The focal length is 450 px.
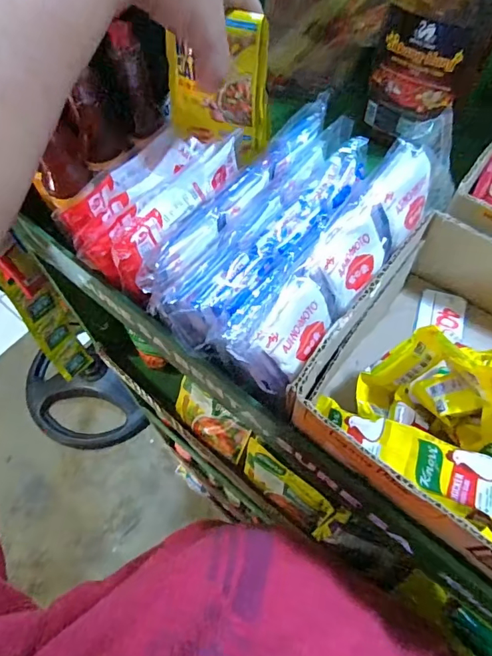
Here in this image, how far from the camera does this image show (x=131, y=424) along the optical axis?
57.14 inches

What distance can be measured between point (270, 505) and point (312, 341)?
1.078 feet

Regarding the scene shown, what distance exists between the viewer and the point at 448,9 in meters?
0.382

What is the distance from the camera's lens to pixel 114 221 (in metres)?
0.315

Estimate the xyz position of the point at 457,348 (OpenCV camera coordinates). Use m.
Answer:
(0.120, 0.012, 0.255)

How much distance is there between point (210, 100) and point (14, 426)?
1457mm

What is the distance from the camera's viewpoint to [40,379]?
1.526m

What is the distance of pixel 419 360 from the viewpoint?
11.44 inches

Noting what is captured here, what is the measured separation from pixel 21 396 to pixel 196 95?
1424mm

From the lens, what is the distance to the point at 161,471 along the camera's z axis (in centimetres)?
139.8

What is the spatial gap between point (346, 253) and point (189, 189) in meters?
0.126

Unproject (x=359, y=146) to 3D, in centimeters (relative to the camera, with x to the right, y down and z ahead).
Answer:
(9.1, -14.7, 36.2)

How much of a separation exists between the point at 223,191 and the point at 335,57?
250mm

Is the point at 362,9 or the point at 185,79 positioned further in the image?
the point at 362,9

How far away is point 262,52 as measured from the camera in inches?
12.26

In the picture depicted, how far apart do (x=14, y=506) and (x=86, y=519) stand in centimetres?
24.9

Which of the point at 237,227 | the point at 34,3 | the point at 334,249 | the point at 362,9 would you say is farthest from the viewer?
the point at 362,9

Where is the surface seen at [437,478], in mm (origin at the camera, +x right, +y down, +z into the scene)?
(106, 83, 247)

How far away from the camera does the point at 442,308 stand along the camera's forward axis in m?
0.360

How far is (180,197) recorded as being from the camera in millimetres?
326

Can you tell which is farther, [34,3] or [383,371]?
[383,371]

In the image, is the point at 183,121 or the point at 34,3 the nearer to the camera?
the point at 34,3

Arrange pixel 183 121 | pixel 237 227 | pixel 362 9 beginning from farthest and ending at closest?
pixel 362 9 → pixel 183 121 → pixel 237 227
